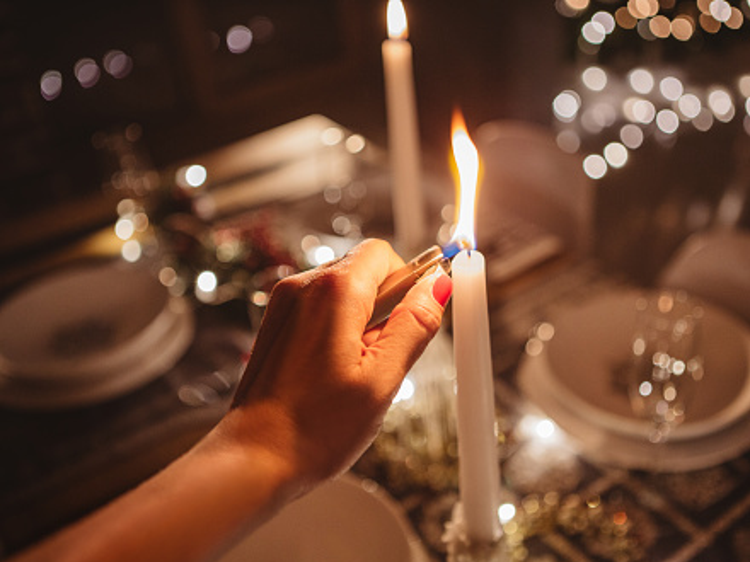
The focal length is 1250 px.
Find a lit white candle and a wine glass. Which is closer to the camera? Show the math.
Lit white candle: pixel (473, 361), depth ≈ 86.1 cm
Wine glass: pixel (665, 360), depth ≈ 115.3 cm
Comparison: 86.1 < 115.3
Closer: lit white candle
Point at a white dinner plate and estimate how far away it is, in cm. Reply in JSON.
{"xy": [607, 399], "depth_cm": 133.4}
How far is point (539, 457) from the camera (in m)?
1.253
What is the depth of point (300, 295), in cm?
87.9
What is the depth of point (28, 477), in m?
1.290
